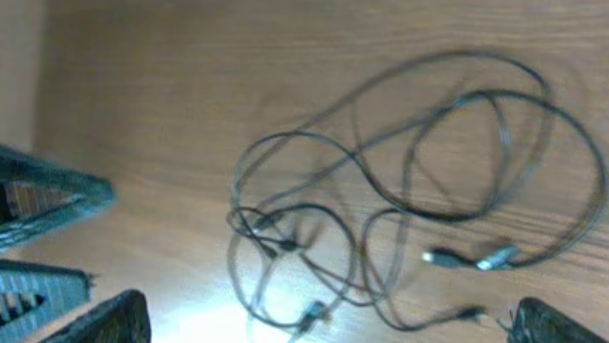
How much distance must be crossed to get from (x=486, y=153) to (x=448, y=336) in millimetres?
166

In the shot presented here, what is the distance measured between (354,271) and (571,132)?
0.238 metres

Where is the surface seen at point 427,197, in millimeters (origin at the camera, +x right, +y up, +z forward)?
(114, -24, 421)

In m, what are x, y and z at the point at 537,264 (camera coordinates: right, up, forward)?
(0.189, -0.075, 0.364)

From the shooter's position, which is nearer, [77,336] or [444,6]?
[77,336]

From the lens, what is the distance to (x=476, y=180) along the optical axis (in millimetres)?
394

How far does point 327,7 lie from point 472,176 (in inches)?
9.55

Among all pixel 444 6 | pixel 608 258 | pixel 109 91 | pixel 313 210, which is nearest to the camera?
pixel 608 258

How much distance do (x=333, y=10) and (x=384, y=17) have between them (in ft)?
0.214

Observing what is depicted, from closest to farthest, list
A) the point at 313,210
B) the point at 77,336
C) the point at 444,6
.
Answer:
1. the point at 77,336
2. the point at 444,6
3. the point at 313,210

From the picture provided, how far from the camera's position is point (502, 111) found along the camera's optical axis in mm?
382

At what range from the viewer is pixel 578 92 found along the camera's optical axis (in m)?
0.346

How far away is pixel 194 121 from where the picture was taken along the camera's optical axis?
2.041 feet

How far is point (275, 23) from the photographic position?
0.541 m

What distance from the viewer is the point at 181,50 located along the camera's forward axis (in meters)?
0.643

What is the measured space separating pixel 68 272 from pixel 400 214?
31.0cm

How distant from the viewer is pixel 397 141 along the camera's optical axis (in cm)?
44.1

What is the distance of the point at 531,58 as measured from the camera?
0.368 metres

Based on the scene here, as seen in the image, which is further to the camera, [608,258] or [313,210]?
[313,210]

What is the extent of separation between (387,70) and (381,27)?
4.5 cm

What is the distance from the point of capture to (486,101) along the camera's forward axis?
1.280ft

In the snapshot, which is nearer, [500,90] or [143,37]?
[500,90]

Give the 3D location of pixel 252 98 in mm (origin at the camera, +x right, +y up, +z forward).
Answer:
(-61, 89, 559)
